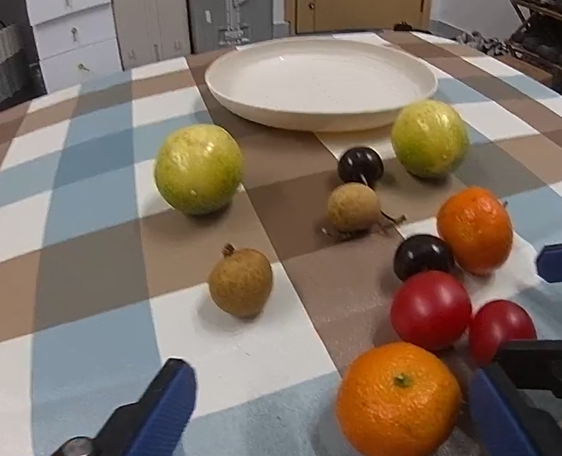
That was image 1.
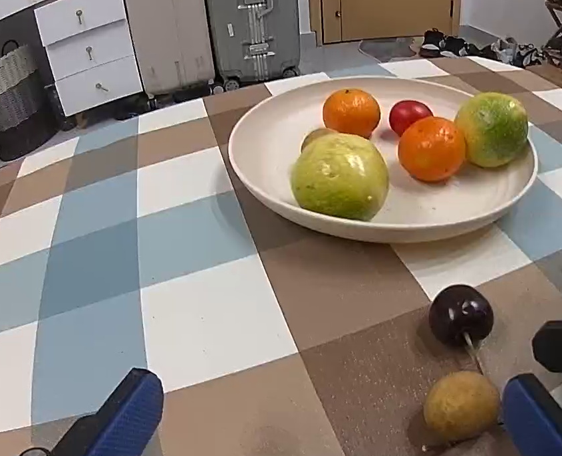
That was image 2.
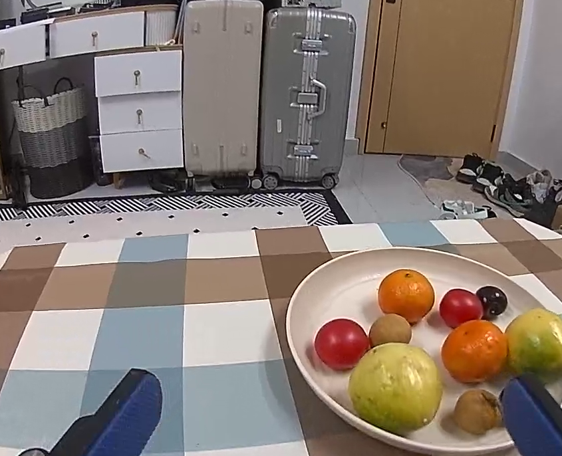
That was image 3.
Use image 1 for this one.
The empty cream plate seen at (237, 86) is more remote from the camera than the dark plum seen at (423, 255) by 7.4 inches.
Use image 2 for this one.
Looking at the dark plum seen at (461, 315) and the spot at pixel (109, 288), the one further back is the spot at pixel (109, 288).
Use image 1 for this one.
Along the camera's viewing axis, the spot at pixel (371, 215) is 7.9 inches out.
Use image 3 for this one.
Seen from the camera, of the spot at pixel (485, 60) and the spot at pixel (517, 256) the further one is the spot at pixel (485, 60).
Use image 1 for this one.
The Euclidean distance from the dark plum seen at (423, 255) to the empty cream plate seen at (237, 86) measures 10.1 inches.
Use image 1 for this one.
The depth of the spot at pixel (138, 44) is 58.6 inches.
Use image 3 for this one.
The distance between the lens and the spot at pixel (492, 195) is 64.8 inches.
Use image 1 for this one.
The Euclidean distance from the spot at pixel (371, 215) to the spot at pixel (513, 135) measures 7.6 inches.
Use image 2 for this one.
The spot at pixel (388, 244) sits 8.3 inches from the camera.
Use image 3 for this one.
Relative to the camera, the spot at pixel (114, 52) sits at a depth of 53.8 inches.
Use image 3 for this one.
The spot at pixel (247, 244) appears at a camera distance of 15.2 inches.
